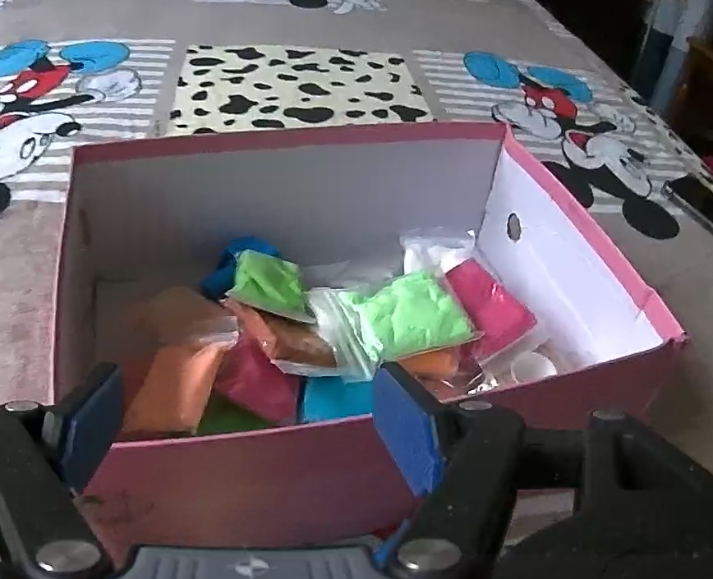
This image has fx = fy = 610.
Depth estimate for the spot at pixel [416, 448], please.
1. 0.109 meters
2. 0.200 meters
1
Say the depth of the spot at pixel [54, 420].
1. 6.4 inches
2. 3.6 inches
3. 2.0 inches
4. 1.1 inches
2
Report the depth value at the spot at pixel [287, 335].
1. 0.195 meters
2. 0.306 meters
2
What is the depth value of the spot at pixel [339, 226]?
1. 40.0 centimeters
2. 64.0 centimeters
1
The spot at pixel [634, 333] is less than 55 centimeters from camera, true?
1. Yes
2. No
1
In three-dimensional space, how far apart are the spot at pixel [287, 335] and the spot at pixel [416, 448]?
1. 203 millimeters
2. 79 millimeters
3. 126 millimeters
1
